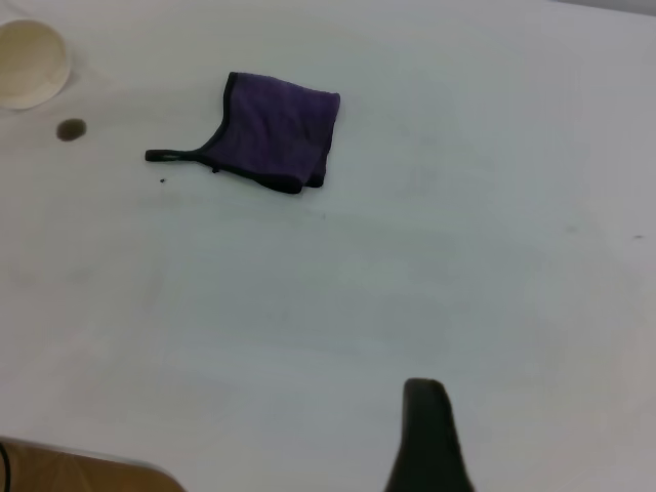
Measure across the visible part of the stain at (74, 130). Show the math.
Real size ≈ 2.8 cm
Edges: (56, 130), (86, 130)
Apparent size = 86 − 56 = 30 px
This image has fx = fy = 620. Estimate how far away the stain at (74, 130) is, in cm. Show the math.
Distance from the camera = focal length × real size / apparent size = 620 × 2.8 / 30 = 57.9 cm
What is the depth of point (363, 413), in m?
0.467
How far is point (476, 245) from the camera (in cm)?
54.4
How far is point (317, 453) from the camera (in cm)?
45.1
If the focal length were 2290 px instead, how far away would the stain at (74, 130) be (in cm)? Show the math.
Distance from the camera = focal length × real size / apparent size = 2290 × 2.8 / 30 = 213.7 cm
